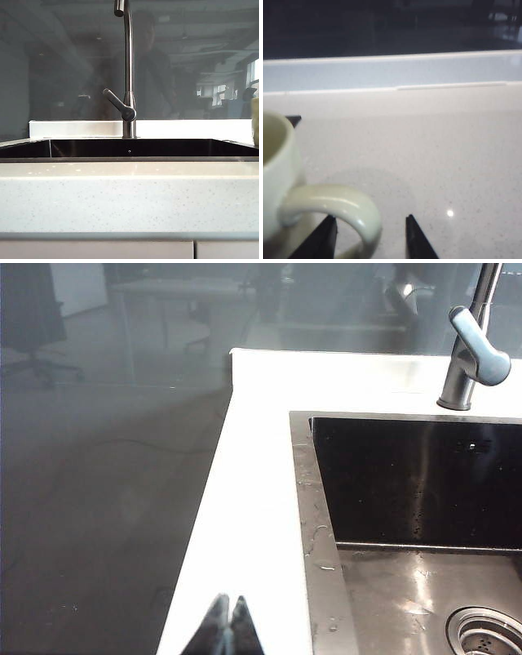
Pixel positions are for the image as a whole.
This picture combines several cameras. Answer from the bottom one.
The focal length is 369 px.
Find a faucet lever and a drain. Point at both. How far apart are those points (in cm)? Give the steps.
Faucet lever: pixel (481, 340), depth ≈ 44.7 cm
Drain: pixel (490, 634), depth ≈ 44.8 cm
Difference in the image plane ≈ 35.5 cm
Depth difference = 44.8 − 44.7 = 0.1 cm
Straight-line distance = √(difference in the image plane² + depth difference²) = √(35.5² + 0.1²) = 35.5 cm
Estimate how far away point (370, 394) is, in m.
0.60
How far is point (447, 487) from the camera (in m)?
0.53
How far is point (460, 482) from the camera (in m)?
0.52
